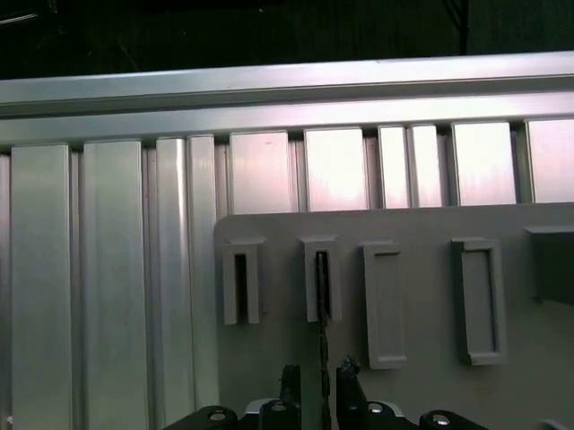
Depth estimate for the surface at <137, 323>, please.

about 7.2 inches

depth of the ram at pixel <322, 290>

about 6.2 inches

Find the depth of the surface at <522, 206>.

about 7.1 inches

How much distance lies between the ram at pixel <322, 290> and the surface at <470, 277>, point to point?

about 2.9 inches

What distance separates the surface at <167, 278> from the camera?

about 7.3 inches

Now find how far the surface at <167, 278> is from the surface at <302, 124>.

about 4.2 inches

